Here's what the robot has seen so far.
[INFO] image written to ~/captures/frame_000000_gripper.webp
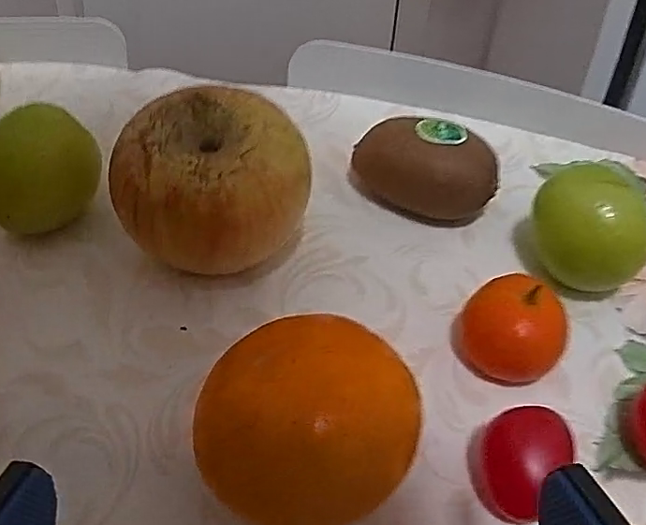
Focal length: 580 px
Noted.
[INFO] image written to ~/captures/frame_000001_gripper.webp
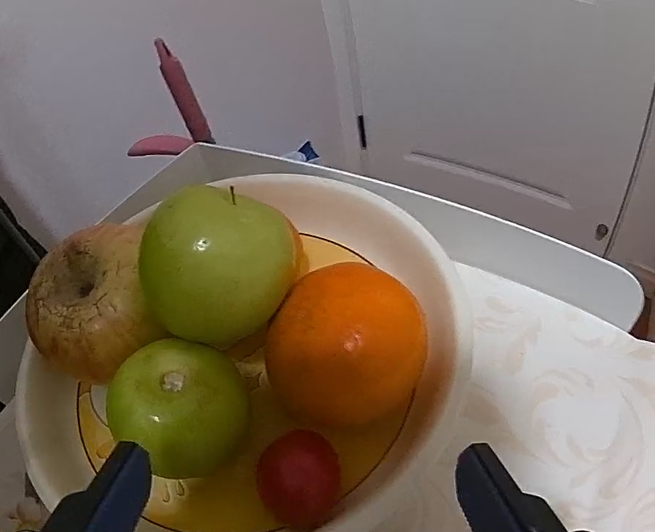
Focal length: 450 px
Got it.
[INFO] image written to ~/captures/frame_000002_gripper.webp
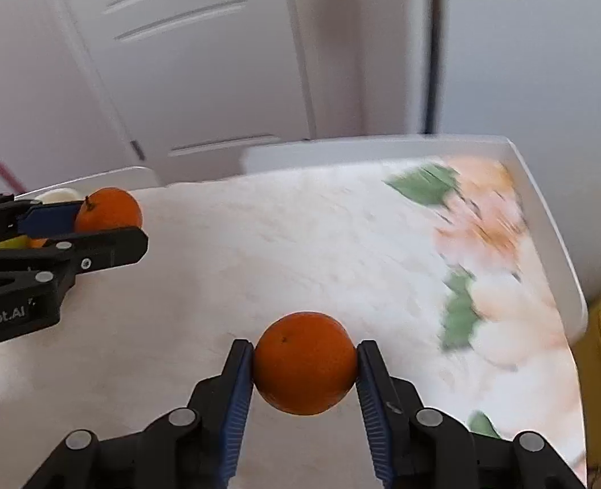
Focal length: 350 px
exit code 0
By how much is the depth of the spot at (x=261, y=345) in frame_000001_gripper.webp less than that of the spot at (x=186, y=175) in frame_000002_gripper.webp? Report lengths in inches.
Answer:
52.7
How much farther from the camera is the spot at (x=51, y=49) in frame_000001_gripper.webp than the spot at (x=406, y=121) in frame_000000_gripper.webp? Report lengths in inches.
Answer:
11.4
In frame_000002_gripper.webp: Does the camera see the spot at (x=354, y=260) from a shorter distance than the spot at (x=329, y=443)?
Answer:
No
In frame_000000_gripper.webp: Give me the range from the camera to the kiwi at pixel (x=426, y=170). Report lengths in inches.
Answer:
9.1
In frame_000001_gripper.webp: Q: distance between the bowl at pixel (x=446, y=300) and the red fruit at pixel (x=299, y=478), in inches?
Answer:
3.5
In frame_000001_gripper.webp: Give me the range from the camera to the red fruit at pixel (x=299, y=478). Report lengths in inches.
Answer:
5.1
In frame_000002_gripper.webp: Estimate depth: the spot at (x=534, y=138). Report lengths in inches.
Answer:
14.5
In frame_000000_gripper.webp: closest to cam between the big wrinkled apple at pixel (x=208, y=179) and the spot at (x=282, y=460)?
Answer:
spot at (x=282, y=460)
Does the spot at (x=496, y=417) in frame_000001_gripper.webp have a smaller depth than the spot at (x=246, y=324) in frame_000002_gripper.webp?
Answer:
Yes
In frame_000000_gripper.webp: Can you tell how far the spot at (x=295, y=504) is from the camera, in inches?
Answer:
4.8
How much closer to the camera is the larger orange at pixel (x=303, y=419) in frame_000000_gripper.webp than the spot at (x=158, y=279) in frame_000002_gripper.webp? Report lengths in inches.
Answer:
6.8
